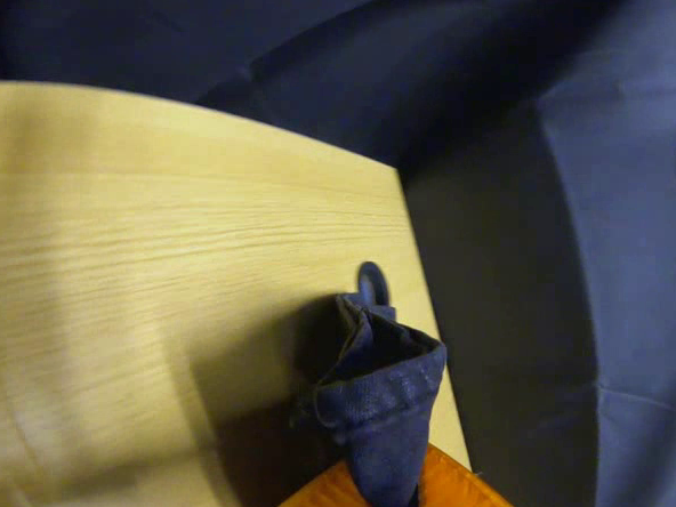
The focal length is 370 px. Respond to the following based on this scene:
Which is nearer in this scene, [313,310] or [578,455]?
[313,310]

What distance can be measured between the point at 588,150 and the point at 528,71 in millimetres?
119

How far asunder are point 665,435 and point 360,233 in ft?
1.445

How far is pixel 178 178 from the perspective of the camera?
18.7 centimetres

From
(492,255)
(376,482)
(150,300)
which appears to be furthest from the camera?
(492,255)

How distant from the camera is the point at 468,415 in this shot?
1.281 feet

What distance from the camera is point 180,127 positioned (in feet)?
0.635

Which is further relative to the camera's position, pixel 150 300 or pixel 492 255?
pixel 492 255

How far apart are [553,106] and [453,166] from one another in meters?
0.134

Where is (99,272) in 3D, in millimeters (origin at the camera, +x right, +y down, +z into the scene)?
(-106, 5, 137)

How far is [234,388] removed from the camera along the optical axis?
160mm

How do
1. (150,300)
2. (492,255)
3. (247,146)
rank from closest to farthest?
(150,300) → (247,146) → (492,255)

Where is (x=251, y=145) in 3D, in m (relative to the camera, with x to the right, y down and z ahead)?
(-0.063, -0.086, 0.243)

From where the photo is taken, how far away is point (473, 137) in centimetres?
35.8

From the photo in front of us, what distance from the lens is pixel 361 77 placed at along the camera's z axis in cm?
42.0

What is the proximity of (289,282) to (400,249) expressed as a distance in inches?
7.05

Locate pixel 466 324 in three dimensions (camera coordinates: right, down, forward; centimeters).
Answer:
(14.4, 9.1, 38.6)

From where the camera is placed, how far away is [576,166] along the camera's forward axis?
0.973 ft

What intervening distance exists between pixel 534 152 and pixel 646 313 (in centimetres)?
22.2

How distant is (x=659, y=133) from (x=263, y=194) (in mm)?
381

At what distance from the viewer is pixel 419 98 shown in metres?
0.398

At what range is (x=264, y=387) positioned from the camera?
0.578 feet

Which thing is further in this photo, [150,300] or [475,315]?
[475,315]
